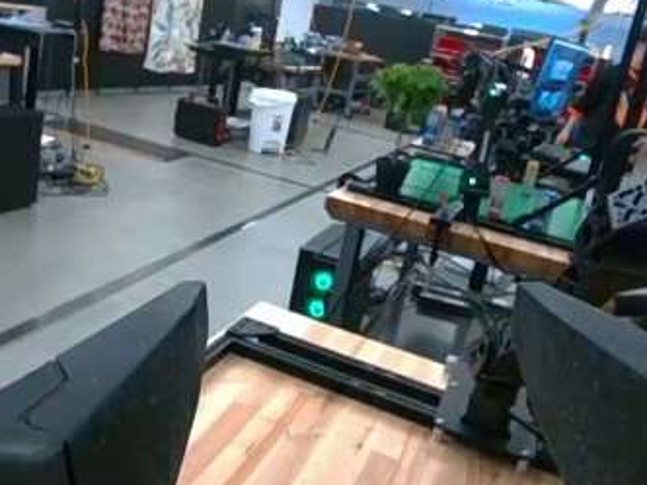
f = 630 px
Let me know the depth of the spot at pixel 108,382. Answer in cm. Close to 7.0 centimetres.
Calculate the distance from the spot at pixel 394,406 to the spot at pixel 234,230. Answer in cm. Approximately 319.1 centimetres.
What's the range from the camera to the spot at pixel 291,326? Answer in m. Estimated at 1.006 metres.
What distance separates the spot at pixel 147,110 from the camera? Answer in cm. The spot at pixel 147,110 sits about 637.2 centimetres away.
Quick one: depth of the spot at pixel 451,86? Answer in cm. The spot at pixel 451,86 sits about 198.9 centimetres away.
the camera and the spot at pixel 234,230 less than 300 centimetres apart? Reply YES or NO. NO
